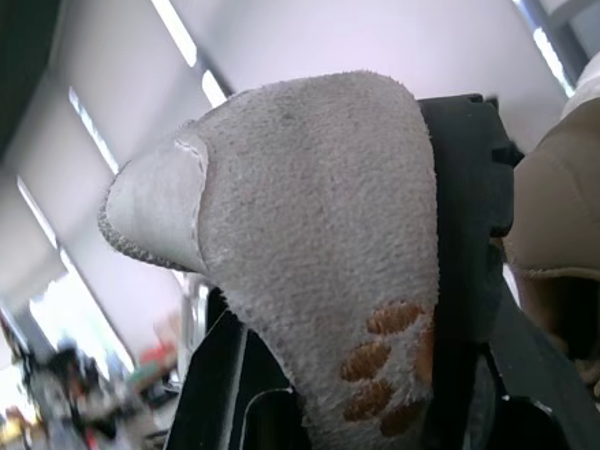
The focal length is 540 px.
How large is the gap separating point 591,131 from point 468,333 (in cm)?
15.0

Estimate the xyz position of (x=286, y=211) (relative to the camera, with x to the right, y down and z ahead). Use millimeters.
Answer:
(-1, -1, 58)

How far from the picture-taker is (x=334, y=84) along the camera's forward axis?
66 mm

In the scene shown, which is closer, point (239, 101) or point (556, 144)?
point (239, 101)

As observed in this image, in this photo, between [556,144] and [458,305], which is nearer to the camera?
[458,305]

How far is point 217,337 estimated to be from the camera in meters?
0.066

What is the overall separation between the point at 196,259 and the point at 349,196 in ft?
0.064

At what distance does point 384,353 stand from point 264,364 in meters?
0.014

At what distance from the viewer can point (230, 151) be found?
0.206 feet

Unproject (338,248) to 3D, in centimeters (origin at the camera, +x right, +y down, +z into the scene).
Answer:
(0.4, 0.2, 5.7)

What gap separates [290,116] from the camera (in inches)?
2.50

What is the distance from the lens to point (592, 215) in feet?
0.541

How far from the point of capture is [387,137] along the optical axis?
60 mm

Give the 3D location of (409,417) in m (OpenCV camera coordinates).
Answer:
(0.013, 0.022, 0.060)

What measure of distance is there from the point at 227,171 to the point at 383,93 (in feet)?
0.068

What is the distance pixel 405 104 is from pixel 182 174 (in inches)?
1.09

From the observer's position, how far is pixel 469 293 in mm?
60

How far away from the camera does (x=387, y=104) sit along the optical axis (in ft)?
0.205

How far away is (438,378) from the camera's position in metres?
0.063
